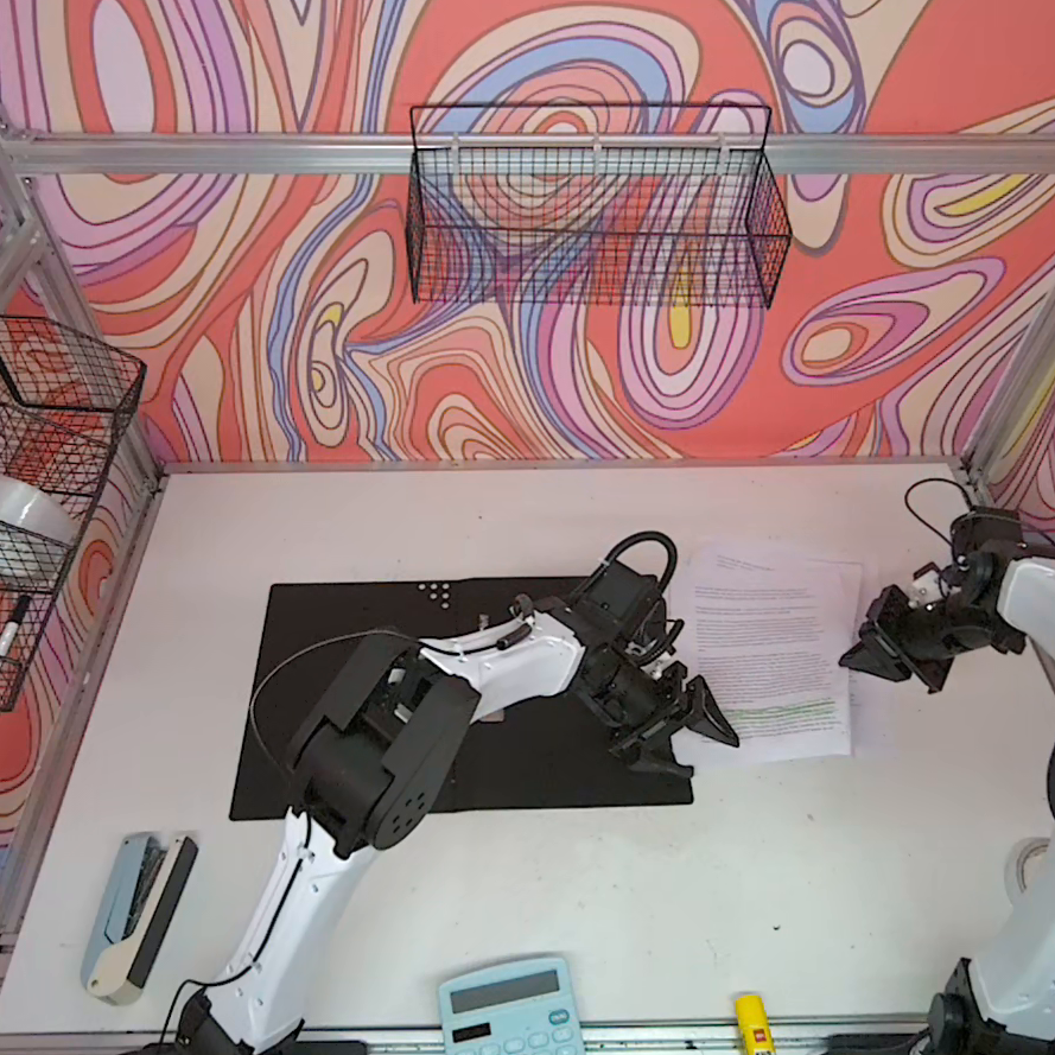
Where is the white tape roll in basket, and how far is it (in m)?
(2, 506), 0.751 m
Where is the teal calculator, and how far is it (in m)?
(515, 1043), 0.750 m
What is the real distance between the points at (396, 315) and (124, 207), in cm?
32.6
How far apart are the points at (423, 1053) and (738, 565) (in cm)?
66.5
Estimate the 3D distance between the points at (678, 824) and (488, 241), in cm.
69.7
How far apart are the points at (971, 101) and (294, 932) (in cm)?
102.2
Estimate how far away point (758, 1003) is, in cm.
78.4
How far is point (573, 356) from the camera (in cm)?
115.7
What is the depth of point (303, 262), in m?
1.04
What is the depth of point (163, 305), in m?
1.07
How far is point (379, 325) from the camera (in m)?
1.11
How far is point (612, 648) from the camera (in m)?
0.81
